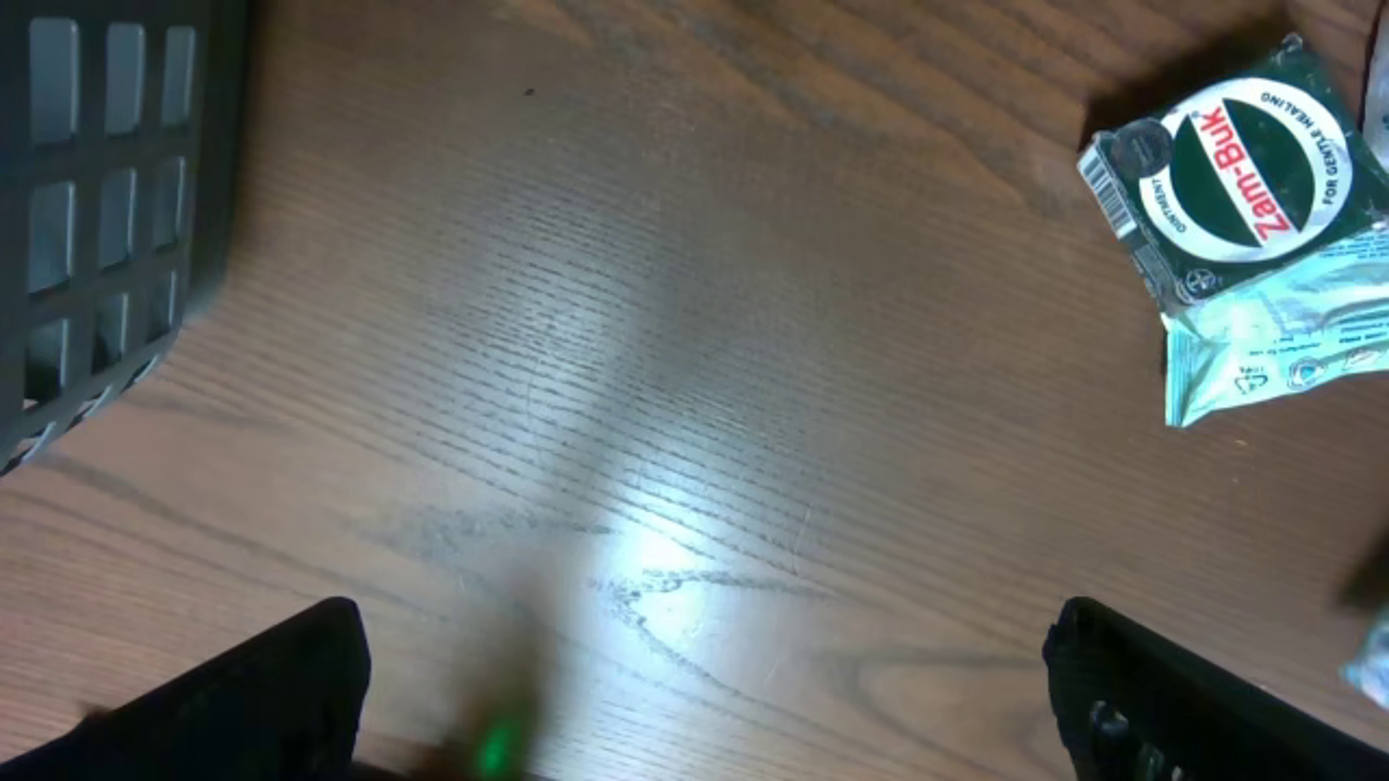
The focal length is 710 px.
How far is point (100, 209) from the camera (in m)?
0.179
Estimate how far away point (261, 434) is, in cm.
29.6
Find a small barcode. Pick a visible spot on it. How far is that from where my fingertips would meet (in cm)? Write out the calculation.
Where the fingertips would meet: at (692, 642), depth ~ 9.5 cm
Small barcode: at (1092, 165), depth ~ 23.2 cm
Forward = object depth - fingertip depth = 23.2 - 9.5 = 13.7 cm
Right of the fingertips ~ 13.1 cm
Down from the fingertips ~ -10.9 cm
Total distance = sqrt(forward**2 + right**2 + down**2) = sqrt(13.7**2 + 13.1**2 + (-10.9)**2) = 21.9 cm
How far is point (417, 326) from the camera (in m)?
0.275
